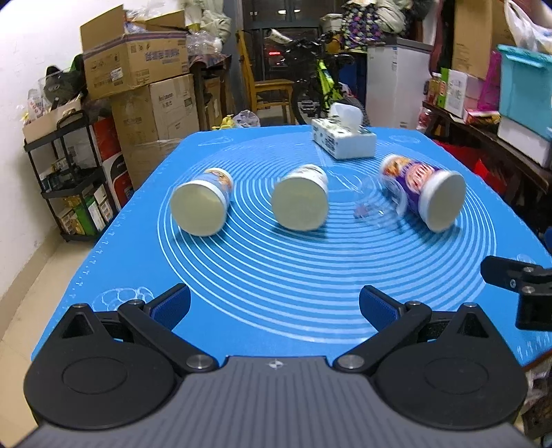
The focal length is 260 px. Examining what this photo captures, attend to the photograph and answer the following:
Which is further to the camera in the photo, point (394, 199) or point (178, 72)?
point (178, 72)

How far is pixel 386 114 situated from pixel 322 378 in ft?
5.940

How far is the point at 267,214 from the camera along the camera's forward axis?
1.115 ft

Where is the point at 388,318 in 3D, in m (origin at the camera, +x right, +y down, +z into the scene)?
(0.051, 0.042, 0.104)

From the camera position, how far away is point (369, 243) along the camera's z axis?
0.932 feet

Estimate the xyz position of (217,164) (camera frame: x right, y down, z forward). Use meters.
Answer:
(-0.115, -0.120, 0.487)

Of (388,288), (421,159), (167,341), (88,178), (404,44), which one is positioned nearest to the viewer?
(167,341)

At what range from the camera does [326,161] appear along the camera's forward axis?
1.560 feet

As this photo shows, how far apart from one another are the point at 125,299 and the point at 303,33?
3.330 metres

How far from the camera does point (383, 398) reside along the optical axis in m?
0.044

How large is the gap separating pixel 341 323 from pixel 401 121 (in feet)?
5.218

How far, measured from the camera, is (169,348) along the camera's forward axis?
6.3cm

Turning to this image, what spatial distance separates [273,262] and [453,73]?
4.015ft

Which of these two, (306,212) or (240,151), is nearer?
(306,212)

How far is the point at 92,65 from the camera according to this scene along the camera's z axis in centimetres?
68.2

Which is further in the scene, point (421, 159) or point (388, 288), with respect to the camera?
point (421, 159)

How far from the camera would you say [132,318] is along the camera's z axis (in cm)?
7.6

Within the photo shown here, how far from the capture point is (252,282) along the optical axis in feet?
0.811

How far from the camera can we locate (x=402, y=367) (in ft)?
0.170

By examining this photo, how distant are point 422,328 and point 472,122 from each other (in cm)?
110.2

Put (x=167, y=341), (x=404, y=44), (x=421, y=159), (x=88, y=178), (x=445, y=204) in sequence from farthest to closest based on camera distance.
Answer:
(x=404, y=44), (x=88, y=178), (x=421, y=159), (x=445, y=204), (x=167, y=341)

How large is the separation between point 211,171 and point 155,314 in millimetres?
259

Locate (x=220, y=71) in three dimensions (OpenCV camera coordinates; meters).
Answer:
(-0.394, -1.086, 1.556)
